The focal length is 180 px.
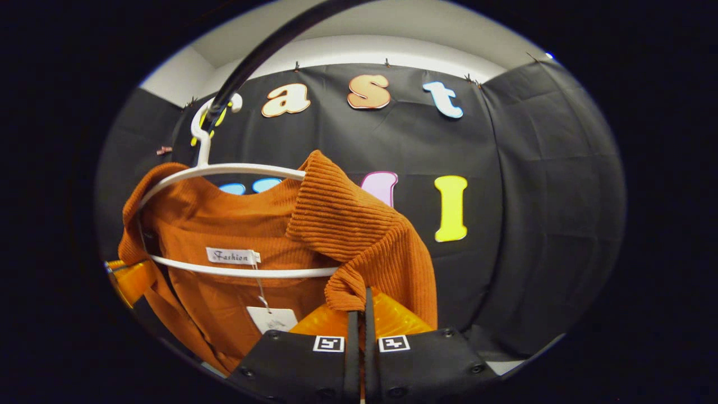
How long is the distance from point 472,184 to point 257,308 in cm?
87.5

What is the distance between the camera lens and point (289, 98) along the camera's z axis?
66.1 centimetres

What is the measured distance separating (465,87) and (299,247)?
134.7 cm

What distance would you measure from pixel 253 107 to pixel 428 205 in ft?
3.166

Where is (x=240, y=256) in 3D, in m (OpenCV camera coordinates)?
(-0.107, 0.051, 0.129)

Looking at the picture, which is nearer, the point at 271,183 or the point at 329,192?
the point at 329,192

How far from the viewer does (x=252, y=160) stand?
63.3 centimetres

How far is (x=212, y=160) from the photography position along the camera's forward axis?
604mm

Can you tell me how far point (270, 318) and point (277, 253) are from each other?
0.079 metres

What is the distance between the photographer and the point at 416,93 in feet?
2.378

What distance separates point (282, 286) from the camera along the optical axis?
0.446 feet

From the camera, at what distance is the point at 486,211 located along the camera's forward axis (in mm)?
703

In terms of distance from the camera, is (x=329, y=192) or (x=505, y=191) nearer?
(x=329, y=192)

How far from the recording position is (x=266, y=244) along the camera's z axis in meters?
0.140

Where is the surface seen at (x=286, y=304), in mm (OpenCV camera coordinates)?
(-69, 104, 134)

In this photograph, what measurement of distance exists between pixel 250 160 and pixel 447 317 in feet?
4.157

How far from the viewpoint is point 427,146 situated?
701 millimetres

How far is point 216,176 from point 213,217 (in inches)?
27.99

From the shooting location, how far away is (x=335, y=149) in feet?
2.196

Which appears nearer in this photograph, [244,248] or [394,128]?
[244,248]

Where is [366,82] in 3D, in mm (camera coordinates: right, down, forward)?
(28, -708, 703)
